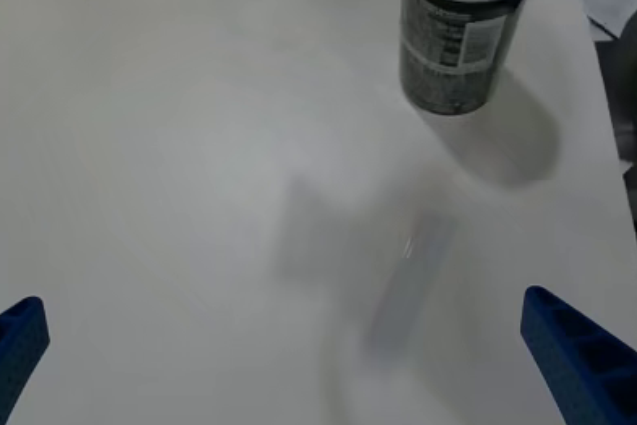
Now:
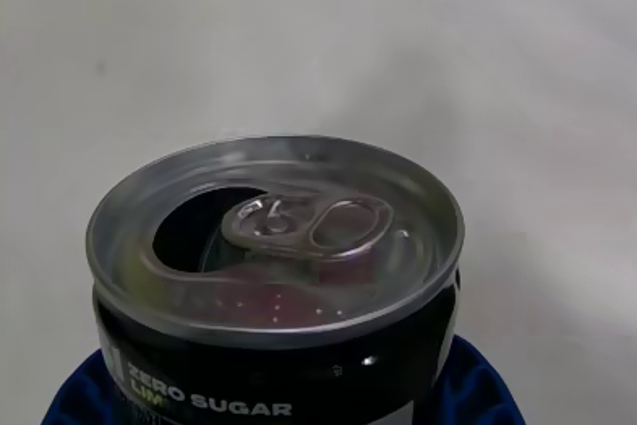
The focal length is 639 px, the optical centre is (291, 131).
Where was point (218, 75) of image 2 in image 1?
out of view
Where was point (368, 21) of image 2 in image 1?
out of view
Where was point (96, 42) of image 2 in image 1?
out of view
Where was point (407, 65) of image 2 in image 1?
out of view
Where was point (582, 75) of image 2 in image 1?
out of view
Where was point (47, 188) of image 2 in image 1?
out of view
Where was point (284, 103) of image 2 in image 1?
out of view
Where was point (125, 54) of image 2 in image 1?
out of view
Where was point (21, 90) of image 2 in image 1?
out of view
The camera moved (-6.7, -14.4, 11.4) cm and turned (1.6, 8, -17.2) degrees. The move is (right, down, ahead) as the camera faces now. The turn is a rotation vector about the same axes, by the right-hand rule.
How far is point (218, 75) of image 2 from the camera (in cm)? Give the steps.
In image 1: out of view, so can't triangulate
Estimated depth ~ 30.2 cm
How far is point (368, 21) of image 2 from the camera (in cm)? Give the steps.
In image 1: out of view, so can't triangulate
Estimated depth ~ 32.7 cm
